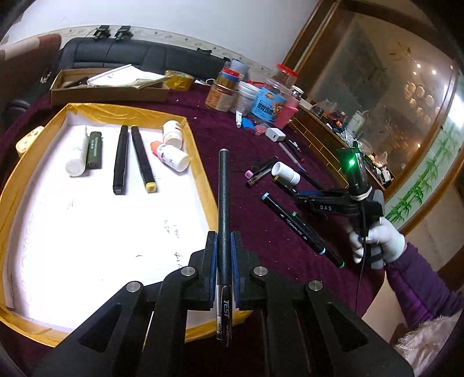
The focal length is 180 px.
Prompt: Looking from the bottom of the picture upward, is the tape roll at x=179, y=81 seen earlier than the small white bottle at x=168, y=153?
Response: no

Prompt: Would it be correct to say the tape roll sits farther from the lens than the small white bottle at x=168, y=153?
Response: yes

